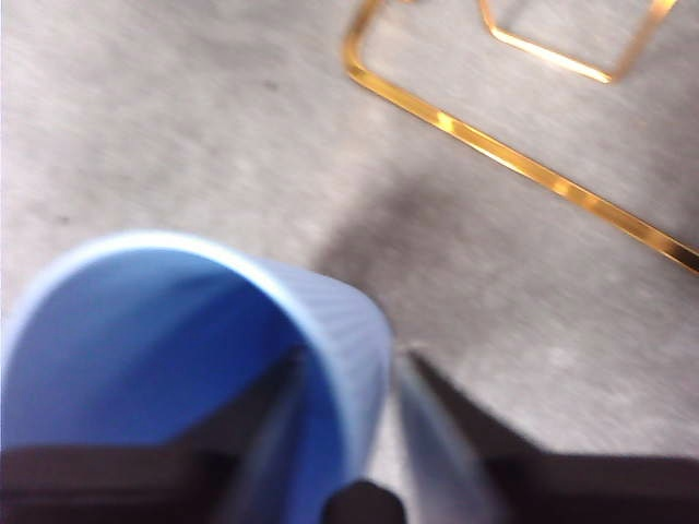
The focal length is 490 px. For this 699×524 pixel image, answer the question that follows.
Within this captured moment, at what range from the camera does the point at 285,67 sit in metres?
0.205

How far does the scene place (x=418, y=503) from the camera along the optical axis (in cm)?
10.5

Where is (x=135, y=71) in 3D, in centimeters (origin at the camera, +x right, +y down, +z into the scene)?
(-10.1, -8.6, 22.5)

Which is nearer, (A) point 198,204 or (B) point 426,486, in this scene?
(B) point 426,486

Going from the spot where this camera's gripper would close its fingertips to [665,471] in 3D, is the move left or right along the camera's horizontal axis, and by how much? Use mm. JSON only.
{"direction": "right", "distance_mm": 35}

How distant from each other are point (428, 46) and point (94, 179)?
0.532ft

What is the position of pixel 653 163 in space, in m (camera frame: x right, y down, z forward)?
(0.099, -0.033, 0.167)

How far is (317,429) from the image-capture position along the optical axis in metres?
0.146

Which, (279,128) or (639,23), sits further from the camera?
(279,128)

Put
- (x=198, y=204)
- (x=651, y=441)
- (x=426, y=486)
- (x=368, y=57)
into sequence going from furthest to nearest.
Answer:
1. (x=198, y=204)
2. (x=368, y=57)
3. (x=651, y=441)
4. (x=426, y=486)

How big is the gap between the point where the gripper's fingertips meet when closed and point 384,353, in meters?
0.048

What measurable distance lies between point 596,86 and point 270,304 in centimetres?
14.1

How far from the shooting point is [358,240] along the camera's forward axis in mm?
195

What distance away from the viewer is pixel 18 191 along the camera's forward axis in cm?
24.4

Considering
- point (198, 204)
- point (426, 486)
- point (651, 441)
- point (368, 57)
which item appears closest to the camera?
point (426, 486)

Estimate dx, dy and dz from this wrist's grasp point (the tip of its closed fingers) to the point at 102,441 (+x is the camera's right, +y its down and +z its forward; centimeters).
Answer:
(-6.7, 1.7, 0.4)

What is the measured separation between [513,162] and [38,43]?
0.768 ft

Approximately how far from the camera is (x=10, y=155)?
0.246m

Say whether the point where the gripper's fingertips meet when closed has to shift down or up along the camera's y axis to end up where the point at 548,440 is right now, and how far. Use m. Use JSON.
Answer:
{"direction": "down", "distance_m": 0.034}

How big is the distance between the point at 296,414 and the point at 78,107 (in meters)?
0.204

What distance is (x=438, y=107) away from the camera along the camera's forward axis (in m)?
0.187

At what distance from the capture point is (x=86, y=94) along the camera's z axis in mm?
233

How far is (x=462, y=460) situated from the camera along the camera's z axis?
8.0 cm

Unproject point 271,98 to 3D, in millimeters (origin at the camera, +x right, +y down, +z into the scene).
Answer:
(-36, -68, 207)

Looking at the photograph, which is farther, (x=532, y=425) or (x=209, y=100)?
(x=209, y=100)

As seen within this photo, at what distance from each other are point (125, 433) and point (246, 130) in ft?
0.421

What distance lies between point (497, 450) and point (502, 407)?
10.5cm
